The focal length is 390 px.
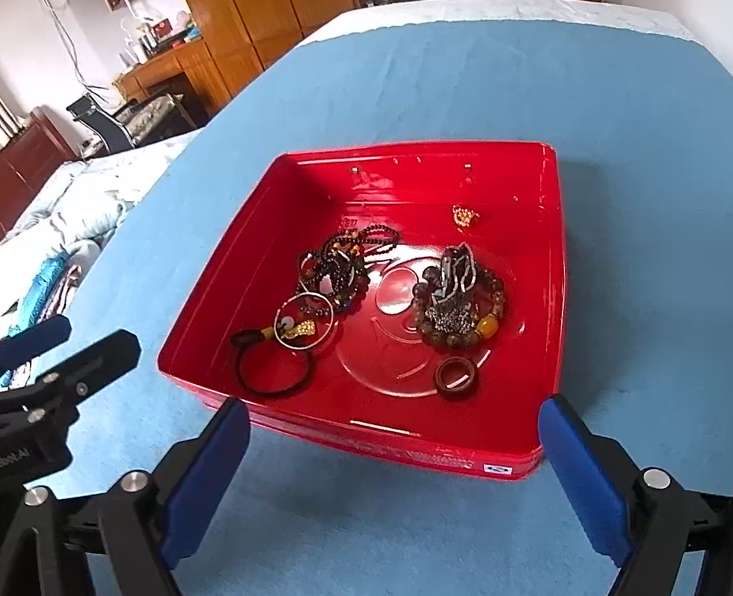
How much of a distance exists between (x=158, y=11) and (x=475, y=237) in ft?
11.953

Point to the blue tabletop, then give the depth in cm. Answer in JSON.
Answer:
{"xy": [682, 239], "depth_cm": 24.4}

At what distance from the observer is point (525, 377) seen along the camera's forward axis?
226 millimetres

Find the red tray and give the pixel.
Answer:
(551, 264)

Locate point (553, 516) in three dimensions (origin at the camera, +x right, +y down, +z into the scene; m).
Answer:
(0.100, 0.121, 0.174)

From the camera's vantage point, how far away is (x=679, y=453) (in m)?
0.164

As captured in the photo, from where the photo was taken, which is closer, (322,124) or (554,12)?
(322,124)

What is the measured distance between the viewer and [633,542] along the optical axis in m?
0.051

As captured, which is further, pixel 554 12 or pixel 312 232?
pixel 554 12

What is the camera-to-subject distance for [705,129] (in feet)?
1.021

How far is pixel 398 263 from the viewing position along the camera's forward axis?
31.1cm

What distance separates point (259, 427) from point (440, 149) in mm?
250

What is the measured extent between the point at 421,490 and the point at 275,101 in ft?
2.053

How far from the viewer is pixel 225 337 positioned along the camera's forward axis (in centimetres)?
30.1

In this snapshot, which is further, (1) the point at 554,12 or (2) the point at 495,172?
(1) the point at 554,12

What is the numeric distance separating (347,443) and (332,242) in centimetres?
17.7

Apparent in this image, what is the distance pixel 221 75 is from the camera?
2.221 m

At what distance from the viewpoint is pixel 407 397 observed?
243 millimetres

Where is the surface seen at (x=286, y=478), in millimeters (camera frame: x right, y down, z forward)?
(-53, 117, 232)
